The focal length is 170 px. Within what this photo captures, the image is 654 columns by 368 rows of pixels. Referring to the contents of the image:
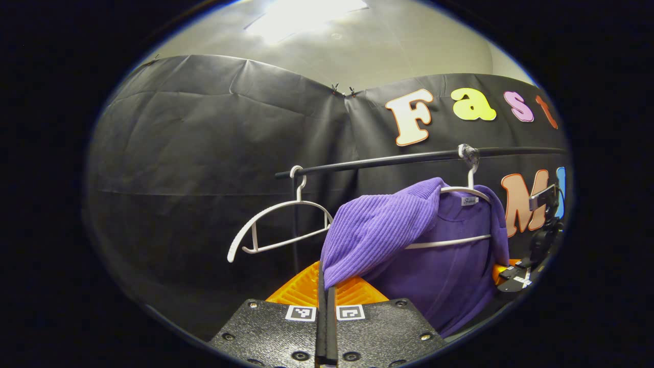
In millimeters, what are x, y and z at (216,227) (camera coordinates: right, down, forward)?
(-294, 123, 354)

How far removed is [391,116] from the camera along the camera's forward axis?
0.76m

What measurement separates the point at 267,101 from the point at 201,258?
2.155ft

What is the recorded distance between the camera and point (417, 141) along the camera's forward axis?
0.66 metres

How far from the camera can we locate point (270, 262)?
470 millimetres

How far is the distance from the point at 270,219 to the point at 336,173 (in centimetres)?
38.5

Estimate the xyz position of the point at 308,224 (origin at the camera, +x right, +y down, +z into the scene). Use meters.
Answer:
(-0.068, 0.155, 0.578)

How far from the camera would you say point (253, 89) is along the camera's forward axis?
48.2cm

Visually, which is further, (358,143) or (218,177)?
(358,143)

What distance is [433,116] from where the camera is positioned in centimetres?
58.5

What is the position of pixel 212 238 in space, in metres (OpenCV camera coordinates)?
(-0.307, 0.156, 0.342)

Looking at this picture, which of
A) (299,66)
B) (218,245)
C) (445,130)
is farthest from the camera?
(299,66)

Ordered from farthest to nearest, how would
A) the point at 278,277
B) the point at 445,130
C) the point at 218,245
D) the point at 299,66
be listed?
the point at 299,66, the point at 445,130, the point at 278,277, the point at 218,245

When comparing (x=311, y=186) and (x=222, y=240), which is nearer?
(x=222, y=240)

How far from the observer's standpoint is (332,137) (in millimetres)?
786

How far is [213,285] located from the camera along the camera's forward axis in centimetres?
31.7

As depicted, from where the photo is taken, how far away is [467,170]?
47.2cm

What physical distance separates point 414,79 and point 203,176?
1126 millimetres

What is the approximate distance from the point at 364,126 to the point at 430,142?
417mm

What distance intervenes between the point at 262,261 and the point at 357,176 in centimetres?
64.5

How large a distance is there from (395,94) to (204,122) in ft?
3.12

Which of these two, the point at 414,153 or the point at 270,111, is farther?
the point at 414,153

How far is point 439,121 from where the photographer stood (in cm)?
56.5
